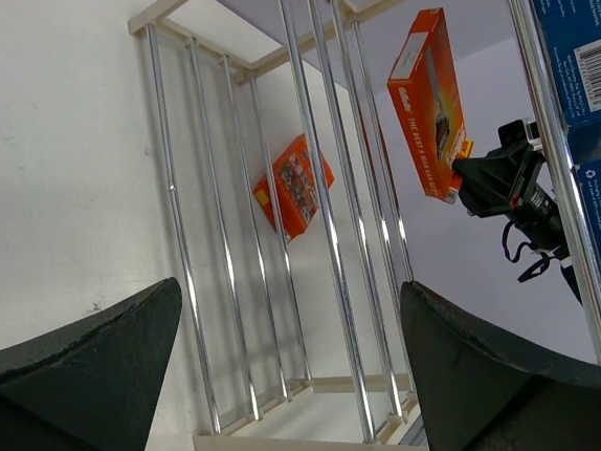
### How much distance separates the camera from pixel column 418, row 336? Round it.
12 cm

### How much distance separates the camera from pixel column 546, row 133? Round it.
25 cm

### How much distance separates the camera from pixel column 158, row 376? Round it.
13 cm

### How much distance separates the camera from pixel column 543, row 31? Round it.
24 cm

